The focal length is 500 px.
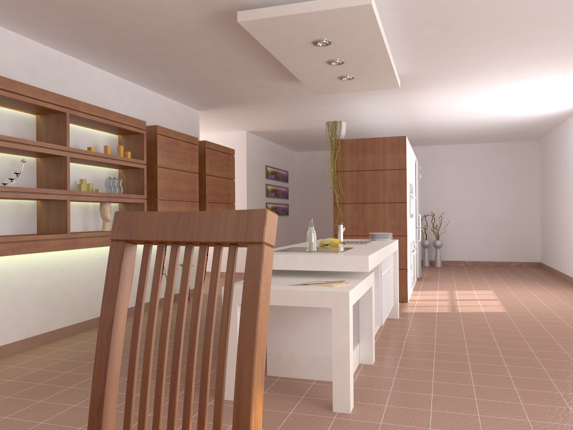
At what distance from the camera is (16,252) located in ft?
11.2

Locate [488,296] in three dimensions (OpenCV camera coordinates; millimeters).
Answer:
(2588, 1042, 6348)

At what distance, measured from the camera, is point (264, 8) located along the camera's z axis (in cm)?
328

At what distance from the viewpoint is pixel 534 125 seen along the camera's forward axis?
814 centimetres

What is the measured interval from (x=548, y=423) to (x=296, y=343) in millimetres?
1461

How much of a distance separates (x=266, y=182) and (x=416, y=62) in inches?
196

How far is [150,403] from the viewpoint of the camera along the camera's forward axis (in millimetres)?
2792

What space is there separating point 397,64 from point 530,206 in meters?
6.45

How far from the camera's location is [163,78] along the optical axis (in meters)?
5.16

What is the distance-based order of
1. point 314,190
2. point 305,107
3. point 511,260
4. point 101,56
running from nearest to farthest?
1. point 101,56
2. point 305,107
3. point 511,260
4. point 314,190

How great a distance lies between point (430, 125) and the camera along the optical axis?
8059 mm

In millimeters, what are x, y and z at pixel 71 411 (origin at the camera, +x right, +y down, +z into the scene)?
(-1169, 1066, 2697)

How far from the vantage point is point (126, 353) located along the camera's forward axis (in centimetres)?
385

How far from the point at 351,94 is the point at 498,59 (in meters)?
1.78

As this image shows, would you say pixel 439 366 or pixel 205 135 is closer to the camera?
pixel 439 366

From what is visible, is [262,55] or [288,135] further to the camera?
[288,135]

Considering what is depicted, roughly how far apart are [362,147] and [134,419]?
14.3ft

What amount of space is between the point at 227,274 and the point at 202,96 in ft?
17.9

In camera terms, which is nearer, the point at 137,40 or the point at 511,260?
the point at 137,40

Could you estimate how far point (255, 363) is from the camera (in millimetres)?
742

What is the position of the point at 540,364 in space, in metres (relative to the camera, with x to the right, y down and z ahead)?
(1.77, 1.04, 3.45)

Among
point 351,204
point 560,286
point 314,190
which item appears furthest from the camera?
point 314,190

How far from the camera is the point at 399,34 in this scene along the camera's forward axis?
399cm
